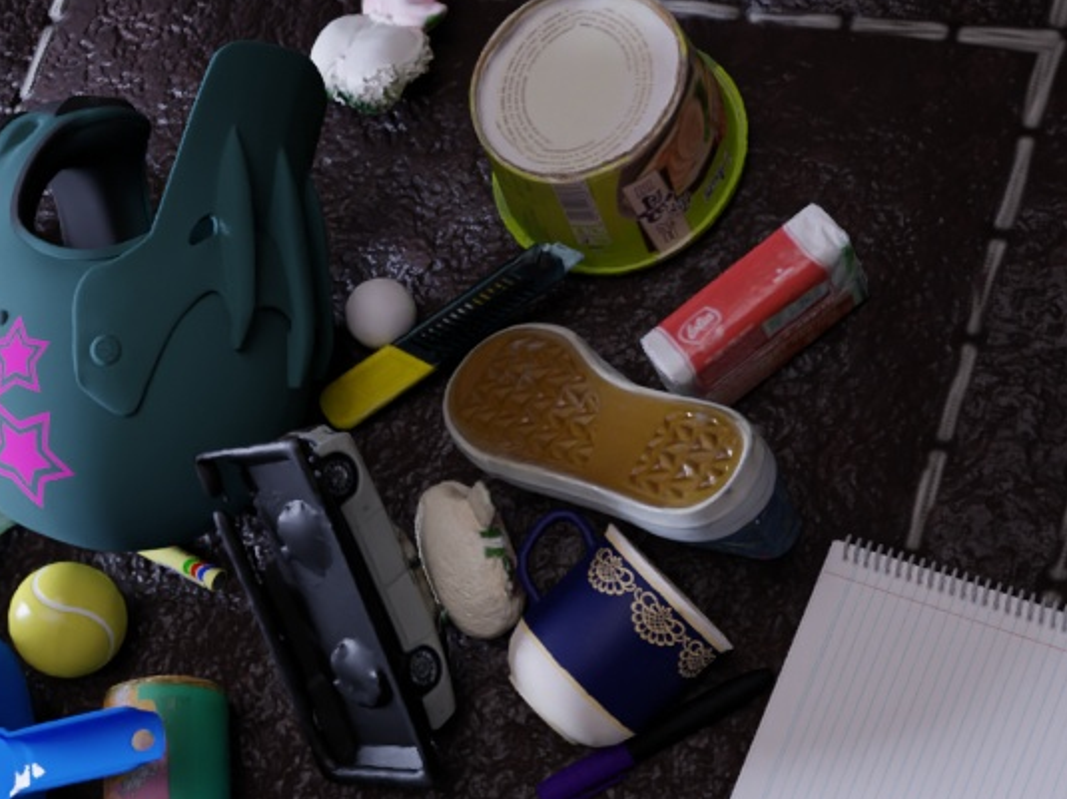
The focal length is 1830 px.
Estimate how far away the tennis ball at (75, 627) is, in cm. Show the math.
Edge pixels: (7, 620), (128, 620)
Physical size: about 6.8 cm
Size in the image = 128 - 7 = 121 px
Depth = focal length * physical size / size in the image = 1830 * 6.8 / 121 = 102.8 cm
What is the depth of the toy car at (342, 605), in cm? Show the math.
Edge pixels: (266, 442), (420, 786)
Physical size: about 19.3 cm
Size in the image = sqrt((420 - 266)^2 + (786 - 442)^2) = 377 px
Depth = focal length * physical size / size in the image = 1830 * 19.3 / 377 = 93.7 cm
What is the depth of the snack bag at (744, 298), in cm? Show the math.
Edge pixels: (665, 386), (850, 239)
Physical size: about 12.0 cm
Size in the image = sqrt((850 - 665)^2 + (386 - 239)^2) = 236 px
Depth = focal length * physical size / size in the image = 1830 * 12.0 / 236 = 93.1 cm
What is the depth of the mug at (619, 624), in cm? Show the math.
Edge pixels: (527, 539), (681, 697)
Physical size: about 10.9 cm
Size in the image = sqrt((681 - 527)^2 + (697 - 539)^2) = 221 px
Depth = focal length * physical size / size in the image = 1830 * 10.9 / 221 = 90.3 cm
